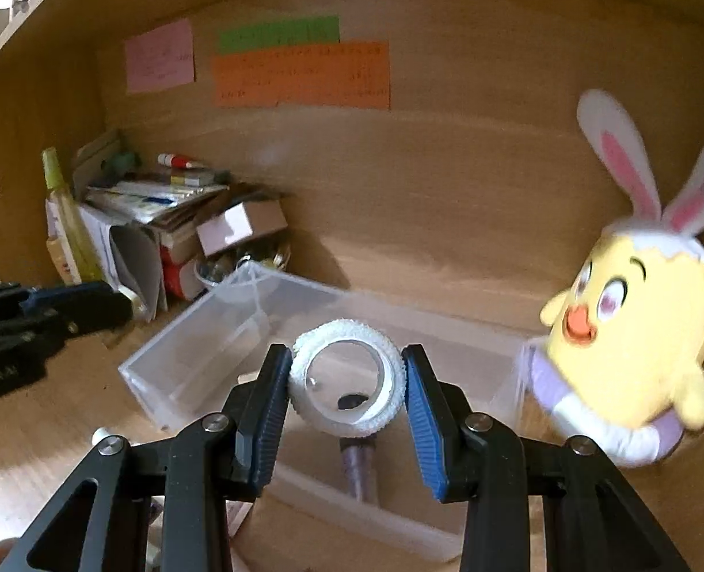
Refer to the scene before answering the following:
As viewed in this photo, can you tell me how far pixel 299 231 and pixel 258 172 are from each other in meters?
0.084

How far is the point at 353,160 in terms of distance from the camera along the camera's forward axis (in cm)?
33.6

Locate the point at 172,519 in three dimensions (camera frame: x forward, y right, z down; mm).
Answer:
(48, -32, 43)

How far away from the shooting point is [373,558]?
0.182 m

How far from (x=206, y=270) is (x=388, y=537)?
12.12 inches

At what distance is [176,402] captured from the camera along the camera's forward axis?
262mm

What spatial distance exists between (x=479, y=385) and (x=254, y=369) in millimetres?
204

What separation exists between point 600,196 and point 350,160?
0.244 meters

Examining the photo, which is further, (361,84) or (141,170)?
(141,170)

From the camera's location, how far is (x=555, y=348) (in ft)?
0.773

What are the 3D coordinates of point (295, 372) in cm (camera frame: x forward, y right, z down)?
(11.1, -1.8, 2.8)

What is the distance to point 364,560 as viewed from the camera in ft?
0.594

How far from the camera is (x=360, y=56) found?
0.897 feet

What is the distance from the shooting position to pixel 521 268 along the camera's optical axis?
326mm

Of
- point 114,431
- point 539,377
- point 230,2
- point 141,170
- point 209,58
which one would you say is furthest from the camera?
point 141,170

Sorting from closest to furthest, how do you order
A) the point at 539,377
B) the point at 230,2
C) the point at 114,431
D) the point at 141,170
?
the point at 539,377 < the point at 114,431 < the point at 230,2 < the point at 141,170

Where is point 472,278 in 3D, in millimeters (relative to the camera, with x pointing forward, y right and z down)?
(353, 125, -7)

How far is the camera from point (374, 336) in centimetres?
11.2

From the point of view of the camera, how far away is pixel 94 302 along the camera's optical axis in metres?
0.144

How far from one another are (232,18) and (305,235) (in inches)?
10.51

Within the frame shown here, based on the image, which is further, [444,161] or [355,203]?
[355,203]

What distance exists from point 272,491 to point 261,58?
1.287ft

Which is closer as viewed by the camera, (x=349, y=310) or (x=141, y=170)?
(x=349, y=310)
